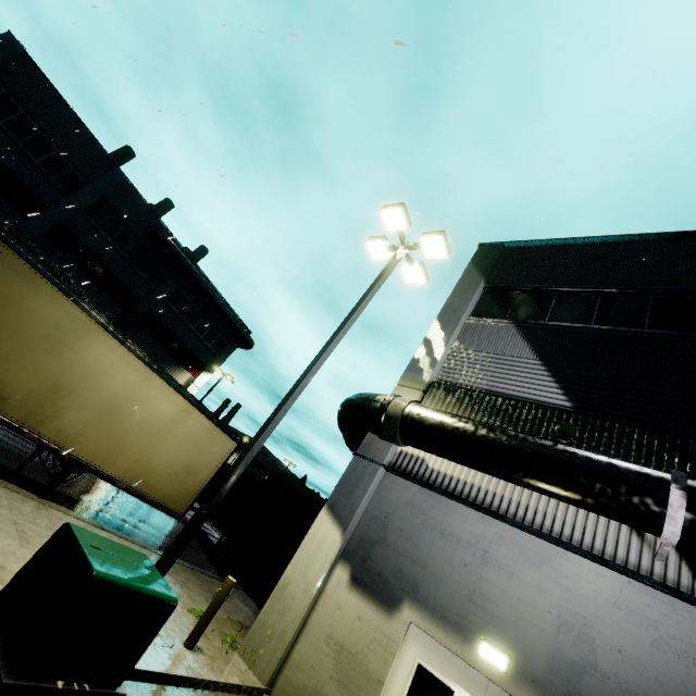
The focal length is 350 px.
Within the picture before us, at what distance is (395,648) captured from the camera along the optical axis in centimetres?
655

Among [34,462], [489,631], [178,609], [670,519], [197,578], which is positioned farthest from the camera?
[34,462]

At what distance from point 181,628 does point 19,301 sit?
7.23 metres

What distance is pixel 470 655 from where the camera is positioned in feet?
19.9

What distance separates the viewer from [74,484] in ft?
39.1

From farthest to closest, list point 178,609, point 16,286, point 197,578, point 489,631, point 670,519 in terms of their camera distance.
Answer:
point 197,578, point 178,609, point 16,286, point 489,631, point 670,519

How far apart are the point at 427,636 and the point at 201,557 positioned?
11380 mm

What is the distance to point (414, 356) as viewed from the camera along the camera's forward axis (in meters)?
11.4

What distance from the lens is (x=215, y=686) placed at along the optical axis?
19.2ft

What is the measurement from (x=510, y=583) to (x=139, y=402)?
9.30 meters

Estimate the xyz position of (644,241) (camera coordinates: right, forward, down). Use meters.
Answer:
(9.39, 11.03, -3.36)

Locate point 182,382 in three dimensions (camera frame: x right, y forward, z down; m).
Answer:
(-14.87, 31.20, 3.07)

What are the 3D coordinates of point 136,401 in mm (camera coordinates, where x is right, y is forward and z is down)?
(-5447, 8961, 1386)

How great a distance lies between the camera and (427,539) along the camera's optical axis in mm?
7613

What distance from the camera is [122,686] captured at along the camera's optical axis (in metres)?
4.26

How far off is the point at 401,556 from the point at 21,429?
8.54 meters

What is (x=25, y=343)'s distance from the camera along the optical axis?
7203 mm

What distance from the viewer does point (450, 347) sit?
11.2m

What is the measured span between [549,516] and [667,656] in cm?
230

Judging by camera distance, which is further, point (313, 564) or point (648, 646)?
point (313, 564)

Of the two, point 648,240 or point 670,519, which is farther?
point 648,240

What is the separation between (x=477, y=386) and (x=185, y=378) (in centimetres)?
2836

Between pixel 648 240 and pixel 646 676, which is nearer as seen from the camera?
pixel 646 676
